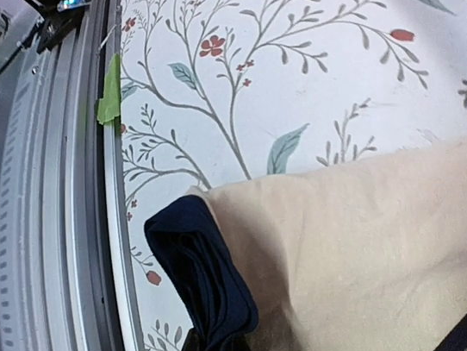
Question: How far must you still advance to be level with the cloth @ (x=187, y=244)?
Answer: 0.015 m.

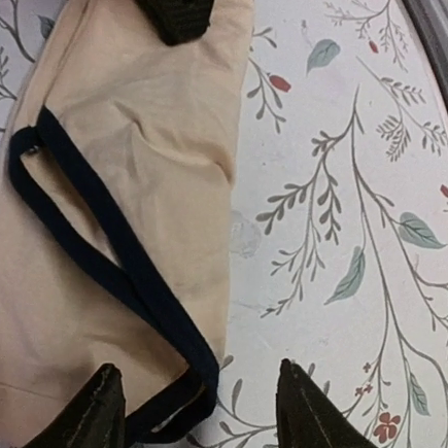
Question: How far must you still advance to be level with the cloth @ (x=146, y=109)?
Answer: 0.056 m.

